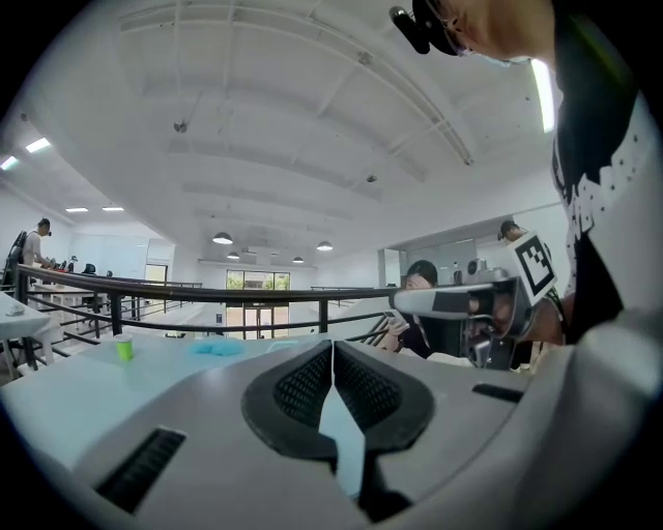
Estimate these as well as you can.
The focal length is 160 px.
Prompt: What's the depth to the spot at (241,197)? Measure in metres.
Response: About 4.125 m

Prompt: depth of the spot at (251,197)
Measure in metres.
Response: About 4.248 m

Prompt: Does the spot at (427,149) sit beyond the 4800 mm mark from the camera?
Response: No

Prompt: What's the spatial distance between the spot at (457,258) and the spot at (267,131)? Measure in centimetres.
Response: About 645.7 cm

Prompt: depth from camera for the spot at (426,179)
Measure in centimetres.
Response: About 357.8 cm

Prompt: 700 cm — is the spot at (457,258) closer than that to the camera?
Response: Yes

